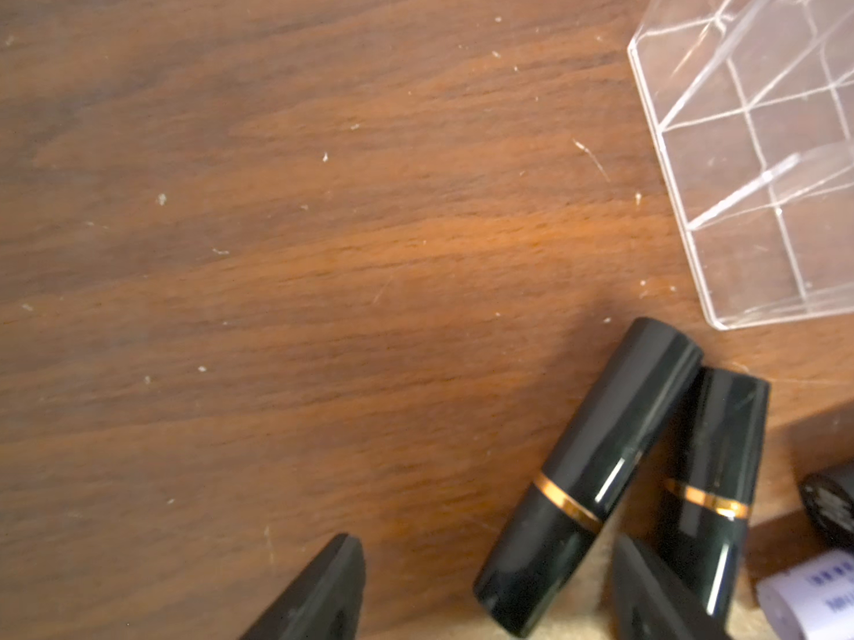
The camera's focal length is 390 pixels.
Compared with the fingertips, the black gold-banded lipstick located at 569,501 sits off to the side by 2.1 cm to the right.
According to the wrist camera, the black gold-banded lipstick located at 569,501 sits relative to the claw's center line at 0.7 cm up.
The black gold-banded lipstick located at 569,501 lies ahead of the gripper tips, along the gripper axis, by 0.5 cm.
